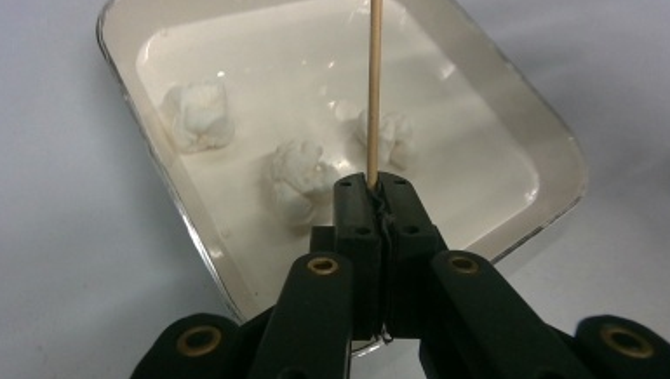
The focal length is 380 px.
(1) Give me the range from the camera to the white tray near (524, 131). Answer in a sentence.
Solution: The white tray near (524, 131) has a depth from the camera of 6.6 inches.
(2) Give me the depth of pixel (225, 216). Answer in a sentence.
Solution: The camera sees pixel (225, 216) at a depth of 4.9 inches.
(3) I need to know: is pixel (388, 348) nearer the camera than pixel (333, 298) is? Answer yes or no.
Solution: no
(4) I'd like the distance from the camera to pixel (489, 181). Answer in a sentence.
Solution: Pixel (489, 181) has a depth from the camera of 6.2 inches.
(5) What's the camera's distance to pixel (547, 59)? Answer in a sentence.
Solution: Relative to the camera, pixel (547, 59) sits at a depth of 8.3 inches.
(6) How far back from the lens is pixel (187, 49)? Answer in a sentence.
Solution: The distance between the lens and pixel (187, 49) is 6.0 inches.
